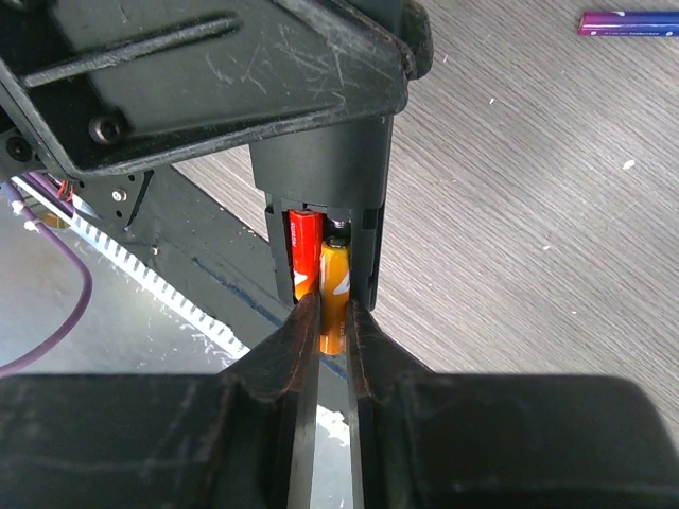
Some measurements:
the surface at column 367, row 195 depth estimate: 0.11 m
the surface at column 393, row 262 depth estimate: 0.29 m
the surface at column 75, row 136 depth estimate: 0.10 m
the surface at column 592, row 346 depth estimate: 0.27 m
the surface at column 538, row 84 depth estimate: 0.22 m
